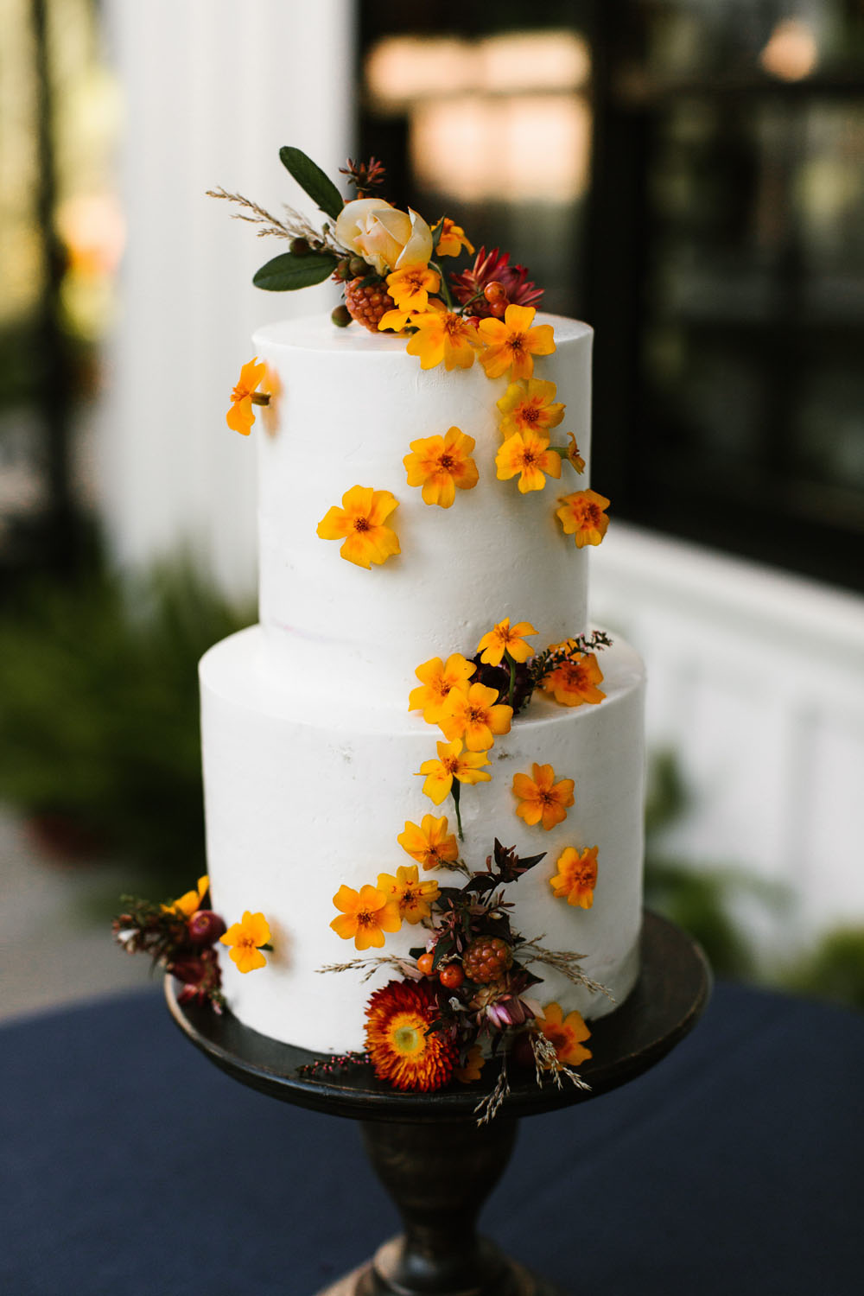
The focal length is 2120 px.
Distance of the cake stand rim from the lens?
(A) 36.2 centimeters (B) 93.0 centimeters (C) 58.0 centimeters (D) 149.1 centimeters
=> B
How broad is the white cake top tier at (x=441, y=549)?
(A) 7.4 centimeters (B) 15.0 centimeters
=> B
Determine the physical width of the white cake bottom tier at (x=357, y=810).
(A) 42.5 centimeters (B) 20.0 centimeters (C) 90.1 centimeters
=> B
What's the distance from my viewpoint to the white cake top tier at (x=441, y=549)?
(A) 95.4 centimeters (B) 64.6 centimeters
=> A
